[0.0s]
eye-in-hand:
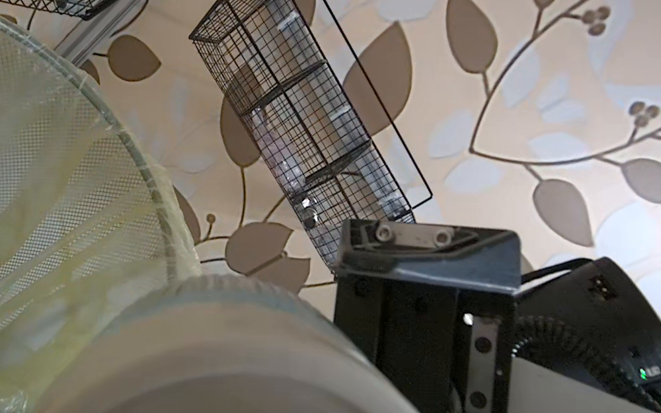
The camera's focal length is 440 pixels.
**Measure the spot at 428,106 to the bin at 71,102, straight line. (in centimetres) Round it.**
Close to 50 cm.

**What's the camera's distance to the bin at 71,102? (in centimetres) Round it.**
Approximately 32 cm.

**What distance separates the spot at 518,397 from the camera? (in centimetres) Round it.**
Depth: 19 cm.

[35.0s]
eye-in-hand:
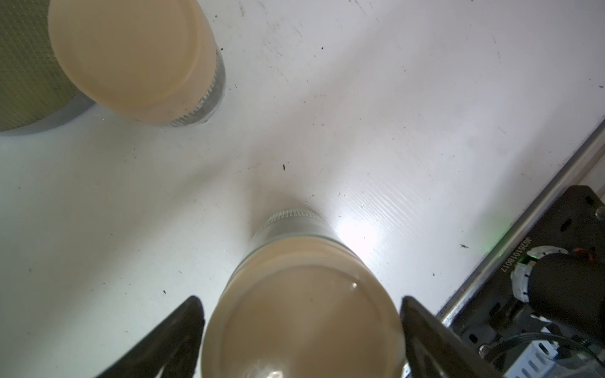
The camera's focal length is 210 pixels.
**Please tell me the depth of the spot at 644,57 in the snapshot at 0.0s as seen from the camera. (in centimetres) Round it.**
Somewhere near 66 cm.

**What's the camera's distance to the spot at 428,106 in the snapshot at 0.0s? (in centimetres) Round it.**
About 68 cm from the camera.

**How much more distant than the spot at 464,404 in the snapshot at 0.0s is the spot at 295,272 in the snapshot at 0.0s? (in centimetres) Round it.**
It's 58 cm farther away.

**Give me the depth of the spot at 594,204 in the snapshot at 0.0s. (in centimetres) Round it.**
70 cm, roughly.

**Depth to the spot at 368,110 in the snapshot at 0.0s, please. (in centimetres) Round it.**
69 cm, roughly.

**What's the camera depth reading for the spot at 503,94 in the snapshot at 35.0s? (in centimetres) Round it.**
Approximately 22 cm.

